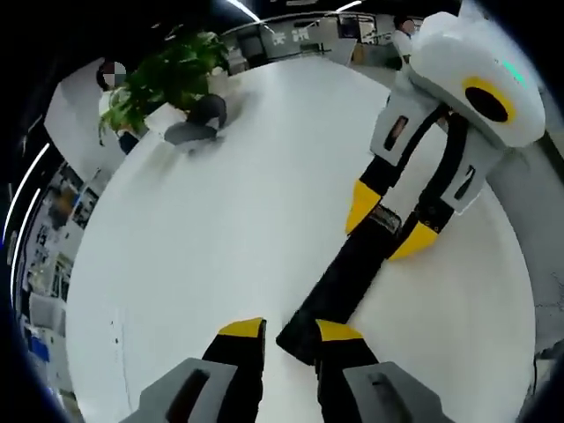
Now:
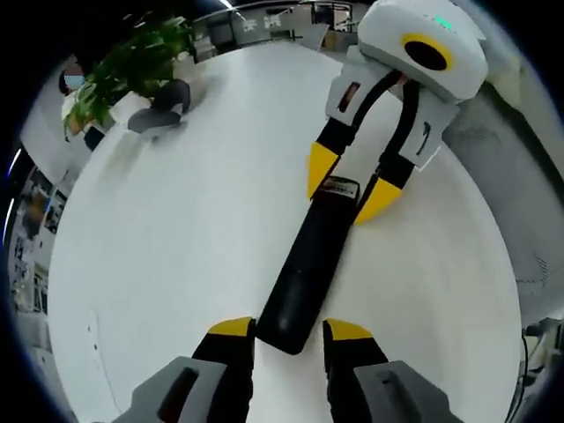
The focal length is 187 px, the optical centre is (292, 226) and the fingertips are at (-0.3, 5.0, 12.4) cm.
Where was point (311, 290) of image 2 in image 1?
[335, 311]
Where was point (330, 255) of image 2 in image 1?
[362, 284]
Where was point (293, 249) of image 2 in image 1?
[324, 277]
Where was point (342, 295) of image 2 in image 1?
[367, 319]
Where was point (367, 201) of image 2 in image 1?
[404, 242]
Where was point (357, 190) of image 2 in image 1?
[397, 226]
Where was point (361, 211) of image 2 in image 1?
[397, 251]
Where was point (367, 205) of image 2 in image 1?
[403, 246]
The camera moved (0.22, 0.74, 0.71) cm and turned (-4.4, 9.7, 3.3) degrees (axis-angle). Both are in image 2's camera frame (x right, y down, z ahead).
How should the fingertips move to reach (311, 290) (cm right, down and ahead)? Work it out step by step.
In image 1: (335, 311)
Lens distortion: small
Without the rotation = (335, 311) rotated by (4.4, -9.7, -3.3) degrees = (306, 291)
Shift in x = 306 − 311 = -5 px, too small to triangulate
Estimated depth ≈ 12.4 cm
Right of the camera ≈ 1.3 cm
Down from the camera ≈ 4.4 cm
Offset = (right, down, depth) − fingertips = (1.3, 4.4, 12.4) − (-0.3, 5.0, 12.4) = (1.6, -0.6, 0.0) cm
Between the fingers? yes
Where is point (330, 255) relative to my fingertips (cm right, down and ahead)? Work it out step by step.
In image 1: (362, 284)
Lens distortion: small
Without the rotation = (362, 284) rotated by (4.4, -9.7, -3.3) degrees = (329, 263)
Shift in y = 263 − 255 = 8 px, too small to triangulate
Estimated depth ≈ 13.7 cm
Right of the camera = (x − centre x) × depth / focal length = (330 − 292) × 13.7 / 187 = 2.8 cm
Down from the camera = (y − centre y) × depth / focal length = (255 − 226) × 13.7 / 187 = 2.1 cm
Offset = (right, down, depth) − fingertips = (2.8, 2.1, 13.7) − (-0.3, 5.0, 12.4) = (3.1, -2.9, 1.3) cm
Between the fingers? no
